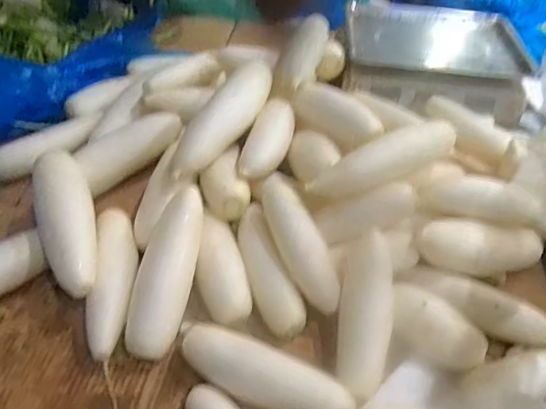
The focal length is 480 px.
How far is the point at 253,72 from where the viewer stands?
29.36 inches

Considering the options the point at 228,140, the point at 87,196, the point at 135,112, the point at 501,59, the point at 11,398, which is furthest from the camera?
the point at 501,59

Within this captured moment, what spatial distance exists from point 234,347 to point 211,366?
0.033m

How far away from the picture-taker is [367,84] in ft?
2.880

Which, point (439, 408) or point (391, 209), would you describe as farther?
point (391, 209)

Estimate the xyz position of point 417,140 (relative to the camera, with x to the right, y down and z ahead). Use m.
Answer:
(0.185, -0.083, 0.616)

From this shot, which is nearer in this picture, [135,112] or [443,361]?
[443,361]

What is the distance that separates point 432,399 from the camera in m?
0.570

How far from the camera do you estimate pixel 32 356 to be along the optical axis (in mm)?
570

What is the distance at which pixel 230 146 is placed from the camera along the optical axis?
0.697 metres

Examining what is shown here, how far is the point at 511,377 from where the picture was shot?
0.536 metres

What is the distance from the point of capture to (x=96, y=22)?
1045mm

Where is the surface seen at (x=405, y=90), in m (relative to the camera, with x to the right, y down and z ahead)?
(0.242, -0.209, 0.879)

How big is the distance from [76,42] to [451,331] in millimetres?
910

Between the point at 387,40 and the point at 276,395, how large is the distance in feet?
2.338

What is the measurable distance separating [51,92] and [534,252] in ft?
2.535

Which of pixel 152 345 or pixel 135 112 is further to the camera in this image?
pixel 135 112

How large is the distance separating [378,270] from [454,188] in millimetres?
171

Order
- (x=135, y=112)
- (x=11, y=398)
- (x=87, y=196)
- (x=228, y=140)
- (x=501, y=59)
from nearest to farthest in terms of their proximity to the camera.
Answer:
(x=11, y=398)
(x=87, y=196)
(x=228, y=140)
(x=135, y=112)
(x=501, y=59)

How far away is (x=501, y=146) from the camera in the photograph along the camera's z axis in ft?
2.269

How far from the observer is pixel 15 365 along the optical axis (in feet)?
1.840

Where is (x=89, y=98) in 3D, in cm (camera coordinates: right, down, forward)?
(-33.0, -19.2, 84.5)

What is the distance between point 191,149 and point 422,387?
0.419m
